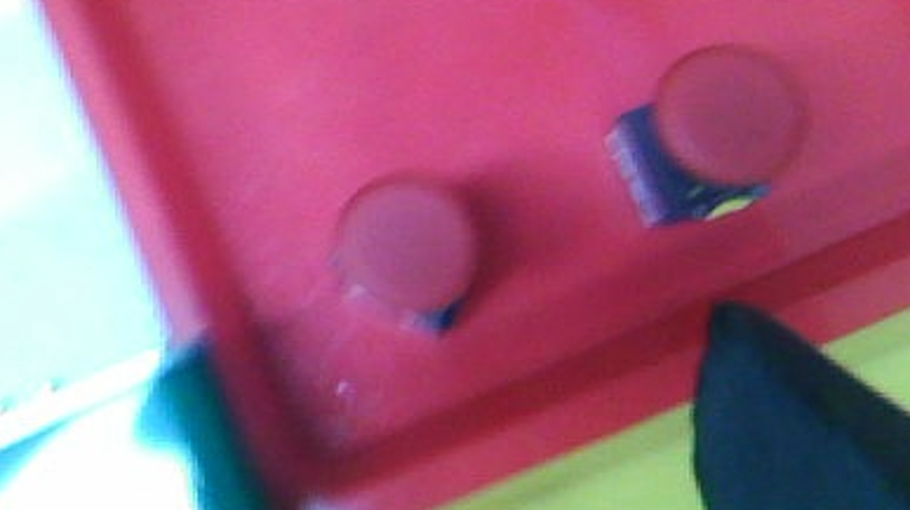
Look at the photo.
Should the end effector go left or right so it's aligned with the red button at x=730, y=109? right
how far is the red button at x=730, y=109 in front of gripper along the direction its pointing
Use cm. 18.0 centimeters
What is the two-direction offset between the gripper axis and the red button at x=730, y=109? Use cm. 10.3 centimeters to the right / 3.9 centimeters down
